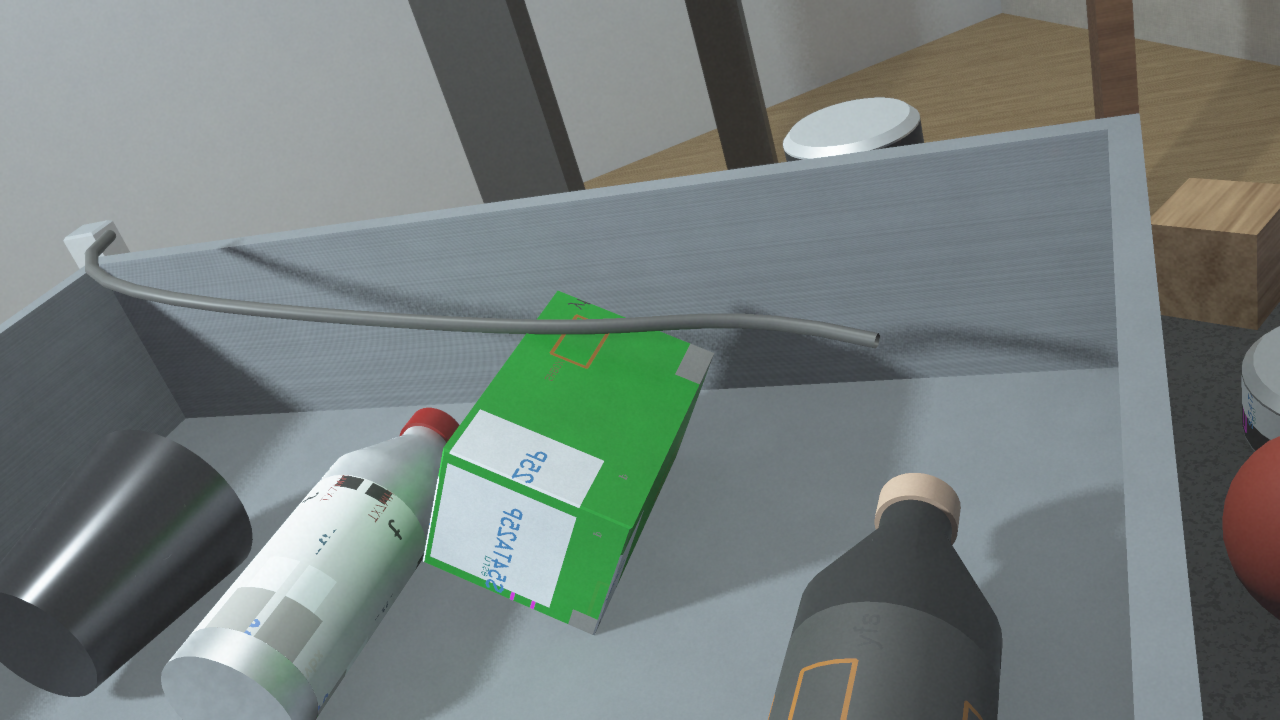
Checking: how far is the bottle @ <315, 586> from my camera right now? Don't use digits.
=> four hundred fifty-four millimetres
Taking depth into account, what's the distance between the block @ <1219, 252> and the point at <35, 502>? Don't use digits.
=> six hundred thirty-seven millimetres
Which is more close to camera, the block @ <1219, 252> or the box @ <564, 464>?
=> the box
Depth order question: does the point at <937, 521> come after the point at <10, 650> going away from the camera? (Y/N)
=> N
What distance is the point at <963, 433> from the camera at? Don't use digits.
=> five hundred six millimetres
